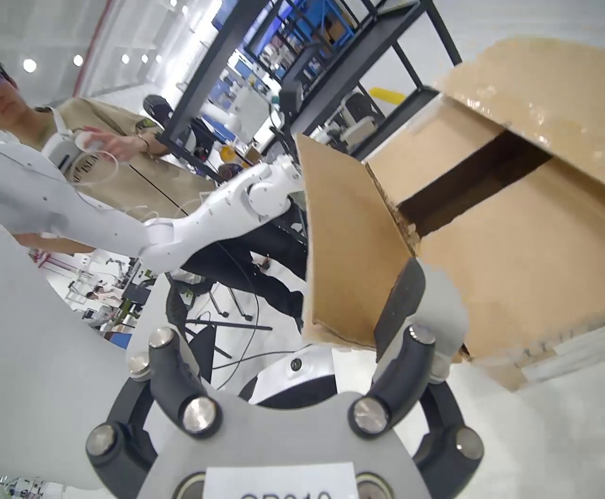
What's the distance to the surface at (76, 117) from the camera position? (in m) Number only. 0.665
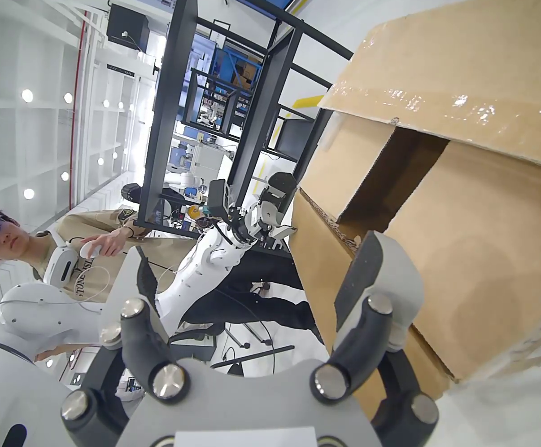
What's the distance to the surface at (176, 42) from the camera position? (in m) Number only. 0.527
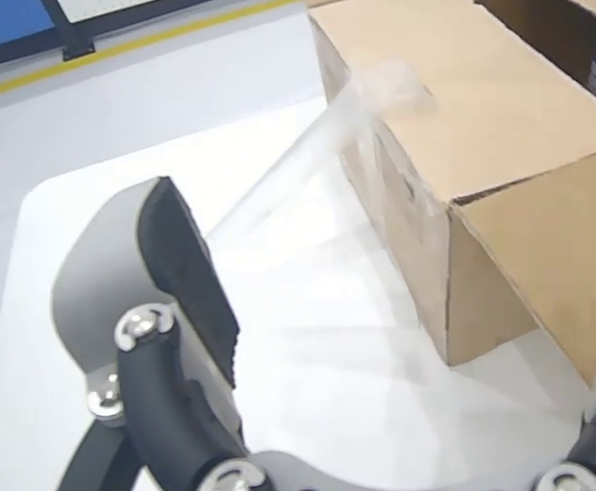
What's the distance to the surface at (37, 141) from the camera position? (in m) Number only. 1.777
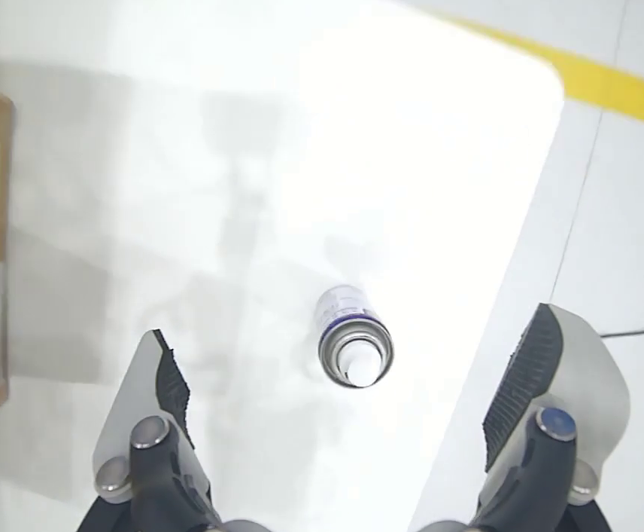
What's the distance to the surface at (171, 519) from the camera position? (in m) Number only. 0.064
